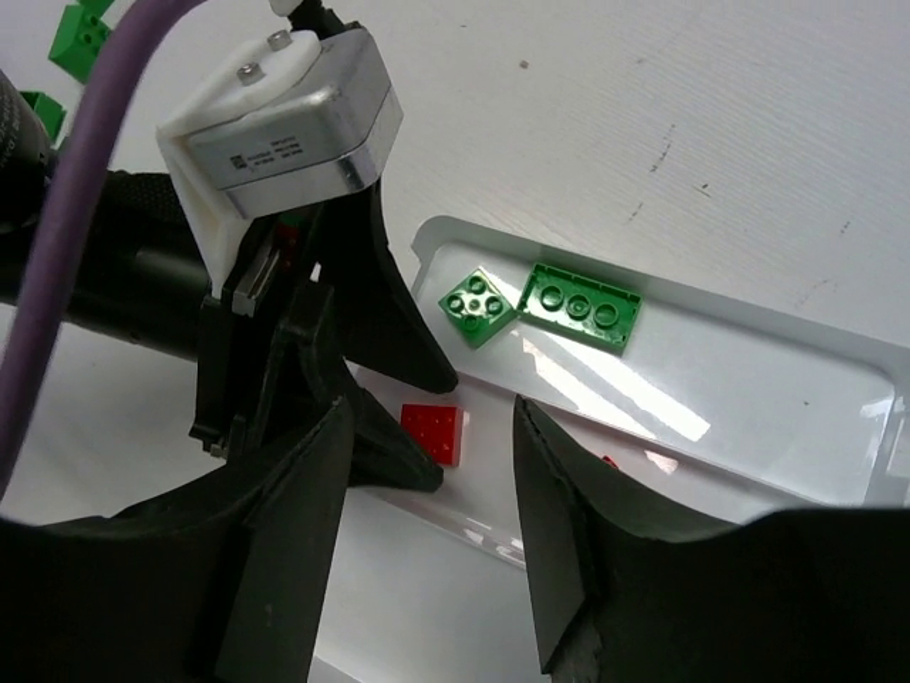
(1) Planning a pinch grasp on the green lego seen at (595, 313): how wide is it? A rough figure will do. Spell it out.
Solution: Four centimetres
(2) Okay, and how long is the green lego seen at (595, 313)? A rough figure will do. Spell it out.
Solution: Six centimetres
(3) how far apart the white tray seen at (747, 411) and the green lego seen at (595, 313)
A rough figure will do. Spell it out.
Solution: Nine centimetres
